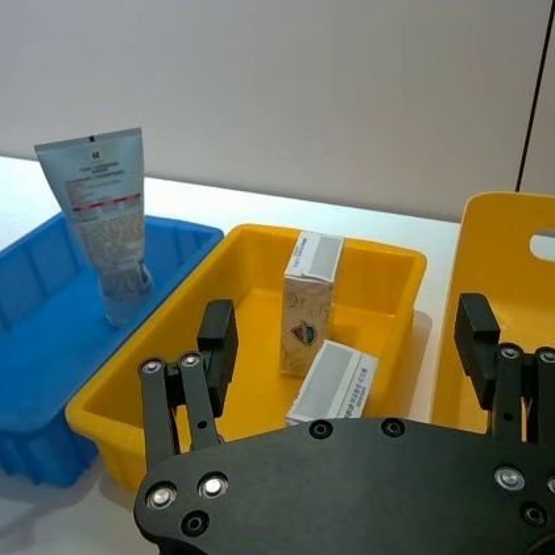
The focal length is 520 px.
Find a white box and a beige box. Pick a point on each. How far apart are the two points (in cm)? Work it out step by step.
White box: pixel (338, 382), depth ~ 26.6 cm
Beige box: pixel (314, 261), depth ~ 36.2 cm
Difference across the image ~ 6.2 cm
Depth difference = 36.2 - 26.6 = 9.6 cm
Straight-line distance = sqrt(difference across the image**2 + depth difference**2) = sqrt(6.2**2 + 9.6**2) = 11.4 cm
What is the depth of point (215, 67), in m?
0.605
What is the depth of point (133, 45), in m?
0.629
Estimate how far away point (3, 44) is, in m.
0.700
